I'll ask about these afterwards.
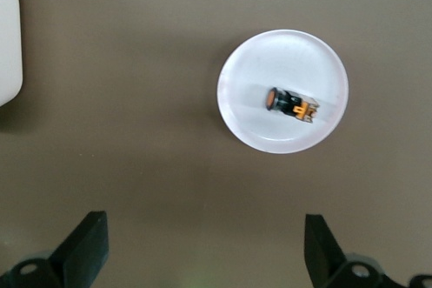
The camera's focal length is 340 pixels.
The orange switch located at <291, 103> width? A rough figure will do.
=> 31 mm
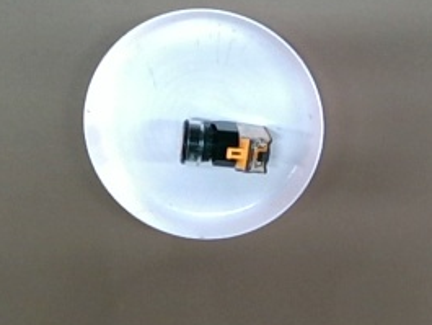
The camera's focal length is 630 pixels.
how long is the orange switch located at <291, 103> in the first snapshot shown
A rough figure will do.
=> 72 mm
